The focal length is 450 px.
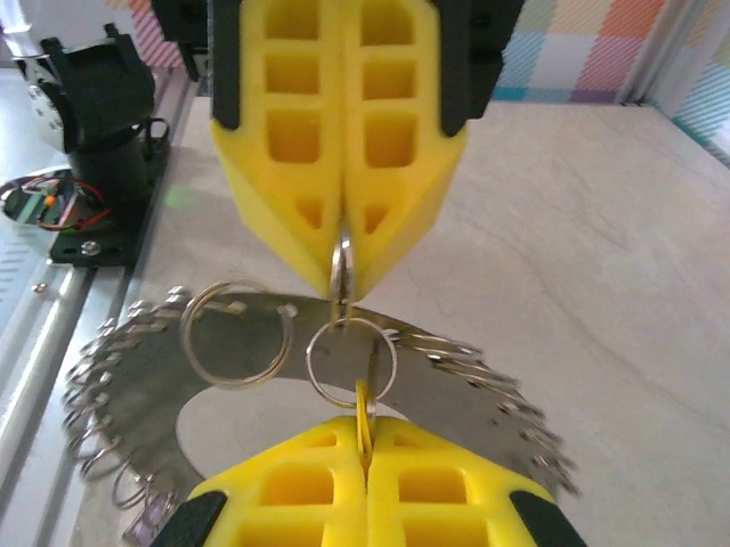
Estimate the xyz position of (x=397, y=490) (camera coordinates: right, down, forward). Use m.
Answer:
(0.006, 0.031, 0.065)

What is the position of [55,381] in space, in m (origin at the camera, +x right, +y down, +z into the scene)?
(-0.209, 0.073, 0.305)

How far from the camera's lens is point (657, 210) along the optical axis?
0.510m

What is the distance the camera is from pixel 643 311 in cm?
39.7

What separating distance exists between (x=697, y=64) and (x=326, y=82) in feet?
2.747

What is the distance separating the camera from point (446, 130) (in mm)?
88

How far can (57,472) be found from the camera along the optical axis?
265 millimetres

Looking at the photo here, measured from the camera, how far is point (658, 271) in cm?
43.6

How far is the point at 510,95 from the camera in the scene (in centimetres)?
76.1

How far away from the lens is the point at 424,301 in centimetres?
38.4

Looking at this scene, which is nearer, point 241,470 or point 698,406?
point 241,470

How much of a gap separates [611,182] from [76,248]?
577mm

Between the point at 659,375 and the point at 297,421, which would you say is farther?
the point at 659,375

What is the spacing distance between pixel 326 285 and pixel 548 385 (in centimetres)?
30.0

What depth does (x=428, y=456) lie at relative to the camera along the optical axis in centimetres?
7.4

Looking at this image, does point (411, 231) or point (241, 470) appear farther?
point (411, 231)

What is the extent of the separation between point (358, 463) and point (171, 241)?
15.07 inches

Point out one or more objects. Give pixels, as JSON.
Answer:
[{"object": "curved metal plate", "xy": [137, 388]}, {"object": "yellow-headed key", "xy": [365, 401]}, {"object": "keyring", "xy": [350, 362]}]
